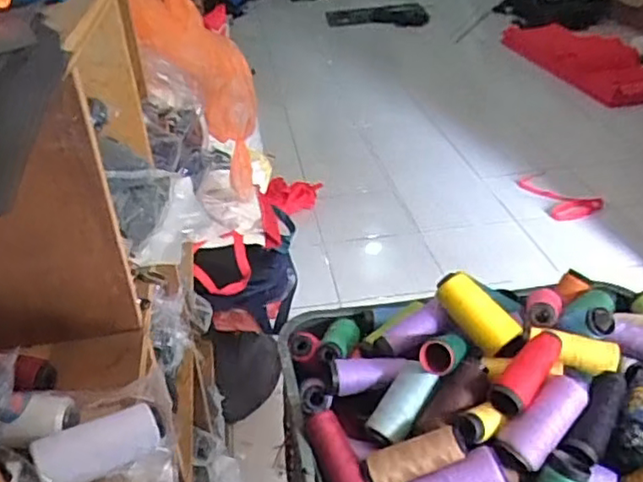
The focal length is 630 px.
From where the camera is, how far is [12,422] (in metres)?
0.54

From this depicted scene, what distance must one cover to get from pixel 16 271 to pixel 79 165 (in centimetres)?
14.3

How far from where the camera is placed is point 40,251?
2.079ft

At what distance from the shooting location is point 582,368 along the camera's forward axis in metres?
0.78

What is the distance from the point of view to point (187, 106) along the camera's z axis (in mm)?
1327

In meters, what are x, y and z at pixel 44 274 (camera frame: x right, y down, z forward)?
(-0.293, 0.036, 0.647)

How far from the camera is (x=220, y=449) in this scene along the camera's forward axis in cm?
124.3

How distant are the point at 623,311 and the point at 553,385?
0.23m

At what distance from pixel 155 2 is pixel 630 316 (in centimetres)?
92.3

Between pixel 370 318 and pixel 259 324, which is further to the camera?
pixel 259 324

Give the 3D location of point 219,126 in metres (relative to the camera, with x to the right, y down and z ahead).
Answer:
(-0.236, -0.264, 1.439)

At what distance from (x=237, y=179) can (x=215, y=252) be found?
222 mm

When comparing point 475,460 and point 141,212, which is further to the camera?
point 141,212

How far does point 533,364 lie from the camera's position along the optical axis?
75.0 centimetres

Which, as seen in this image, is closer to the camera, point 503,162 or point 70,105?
point 70,105

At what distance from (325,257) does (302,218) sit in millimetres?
202

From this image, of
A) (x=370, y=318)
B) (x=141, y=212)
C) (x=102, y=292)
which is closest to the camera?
(x=102, y=292)

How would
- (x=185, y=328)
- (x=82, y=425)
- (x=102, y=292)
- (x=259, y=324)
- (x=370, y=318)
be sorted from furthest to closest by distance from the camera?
(x=259, y=324) > (x=185, y=328) > (x=370, y=318) > (x=102, y=292) > (x=82, y=425)

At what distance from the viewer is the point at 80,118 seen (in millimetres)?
567

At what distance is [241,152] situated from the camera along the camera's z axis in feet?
5.03

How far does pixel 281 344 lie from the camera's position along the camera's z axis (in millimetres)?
878

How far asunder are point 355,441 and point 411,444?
9.0 cm

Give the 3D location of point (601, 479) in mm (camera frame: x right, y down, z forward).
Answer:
(304, 261, 725)
